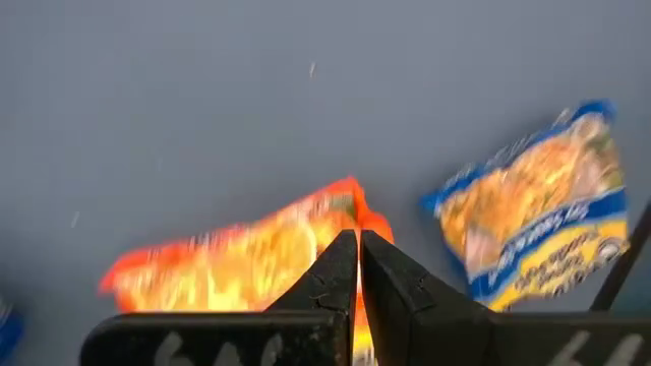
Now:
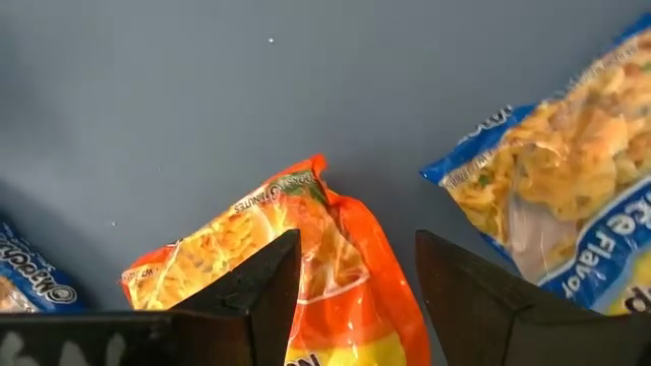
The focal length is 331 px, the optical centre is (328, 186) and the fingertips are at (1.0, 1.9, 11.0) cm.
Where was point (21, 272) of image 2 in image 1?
out of view
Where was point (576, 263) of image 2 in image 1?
[498, 263]
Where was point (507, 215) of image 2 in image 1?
[466, 235]
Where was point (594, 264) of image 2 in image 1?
[505, 264]
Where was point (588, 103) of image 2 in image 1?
[519, 175]
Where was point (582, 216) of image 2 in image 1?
[504, 237]
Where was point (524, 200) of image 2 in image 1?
[478, 227]
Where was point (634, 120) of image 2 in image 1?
[537, 188]
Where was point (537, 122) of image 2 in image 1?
[493, 180]
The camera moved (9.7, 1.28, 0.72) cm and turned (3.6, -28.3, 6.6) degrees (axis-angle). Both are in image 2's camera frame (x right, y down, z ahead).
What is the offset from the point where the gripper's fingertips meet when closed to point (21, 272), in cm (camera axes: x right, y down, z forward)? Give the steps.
In image 1: out of view, so can't triangulate
Estimated depth ≈ 19.0 cm
Right of the camera ≈ -17.8 cm
Down from the camera ≈ 5.1 cm
Offset = (right, down, depth) − fingertips = (-17.8, 5.1, 19.0) − (1.0, 1.9, 11.0) = (-18.8, 3.2, 8.0) cm
Would the fingertips close on that exact spot? no
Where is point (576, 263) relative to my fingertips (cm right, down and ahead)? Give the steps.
In image 1: (498, 263)
Lens distortion: small
With the camera's turn undone = (498, 263) rotated by (-3.6, 28.3, -6.6) degrees = (836, 292)
Shift in x = 836 − 576 = 260 px
Pixels from centre = 836 − 328 = 508 px
Depth = (focal length × move right − pixels from centre × move ahead) / shift = (331 × 9.7 − 508 × 0.72) / 260 = (3210.7 − 365.76) / 260 = 2844.94 / 260 = 10.9 cm
Right of the camera = (x − centre x) × depth / focal length = (576 − 328) × 10.9 / 331 = 8.2 cm
Down from the camera = (y − centre y) × depth / focal length = (263 − 186) × 10.9 / 331 = 2.5 cm
Offset = (right, down, depth) − fingertips = (8.2, 2.5, 10.9) − (1.0, 1.9, 11.0) = (7.2, 0.6, -0.1) cm
Would the fingertips close on that exact spot? no
